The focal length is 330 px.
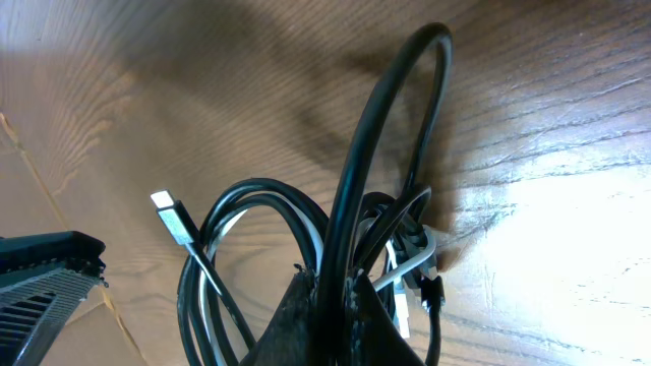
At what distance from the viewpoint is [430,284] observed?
171mm

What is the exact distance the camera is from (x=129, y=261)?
1.753ft

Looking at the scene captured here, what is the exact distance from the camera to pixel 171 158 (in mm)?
317

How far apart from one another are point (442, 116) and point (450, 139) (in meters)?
0.01

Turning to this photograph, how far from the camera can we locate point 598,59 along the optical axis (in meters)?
0.11

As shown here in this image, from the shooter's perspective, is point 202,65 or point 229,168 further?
point 229,168

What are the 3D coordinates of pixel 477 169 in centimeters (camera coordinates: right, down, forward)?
(7.0, -0.6, 14.8)

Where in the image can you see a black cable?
(368, 153)

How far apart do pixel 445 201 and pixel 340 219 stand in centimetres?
10.1

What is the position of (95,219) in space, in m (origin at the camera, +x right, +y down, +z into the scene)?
(-0.391, 0.064, 0.563)

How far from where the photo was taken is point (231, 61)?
0.22 m

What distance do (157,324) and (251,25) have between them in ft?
1.90

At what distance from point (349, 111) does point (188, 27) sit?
0.14 metres

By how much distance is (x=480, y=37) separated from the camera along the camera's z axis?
12.8 cm

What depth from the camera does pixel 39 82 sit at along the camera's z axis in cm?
47.1

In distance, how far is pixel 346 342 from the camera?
79 mm

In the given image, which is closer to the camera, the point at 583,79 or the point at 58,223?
the point at 583,79
